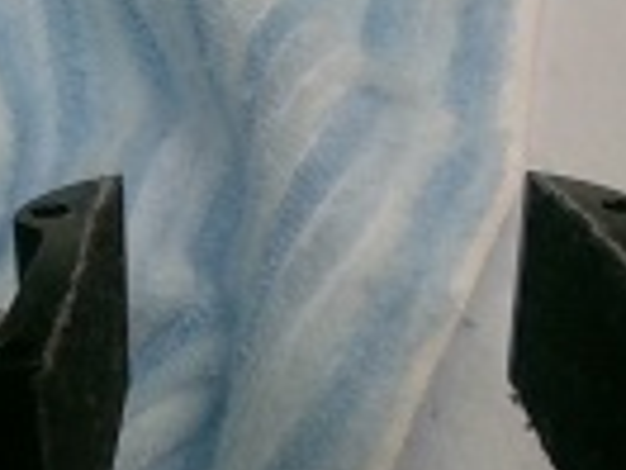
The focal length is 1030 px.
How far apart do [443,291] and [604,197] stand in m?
0.070

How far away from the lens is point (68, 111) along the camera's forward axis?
0.192 metres

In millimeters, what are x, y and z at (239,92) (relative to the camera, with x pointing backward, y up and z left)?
(-184, 25, 13)

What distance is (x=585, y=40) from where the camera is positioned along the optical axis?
0.696 feet

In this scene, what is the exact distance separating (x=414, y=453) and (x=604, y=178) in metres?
0.065

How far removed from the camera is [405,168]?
0.178m

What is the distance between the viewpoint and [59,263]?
87 millimetres

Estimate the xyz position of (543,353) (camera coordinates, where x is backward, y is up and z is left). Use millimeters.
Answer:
(-101, -11, -22)

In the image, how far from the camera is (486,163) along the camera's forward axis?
185 millimetres

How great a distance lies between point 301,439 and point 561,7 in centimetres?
11.7

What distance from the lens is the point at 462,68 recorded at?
20.7cm

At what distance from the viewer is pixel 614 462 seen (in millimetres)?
87

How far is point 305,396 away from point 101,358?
0.059 meters

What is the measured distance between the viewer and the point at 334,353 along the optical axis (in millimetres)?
155

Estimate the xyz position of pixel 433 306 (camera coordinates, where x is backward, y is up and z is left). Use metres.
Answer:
(-0.164, -0.011, -0.019)

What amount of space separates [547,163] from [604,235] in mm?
106

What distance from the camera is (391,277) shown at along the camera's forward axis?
165 mm

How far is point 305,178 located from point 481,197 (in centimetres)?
3.1
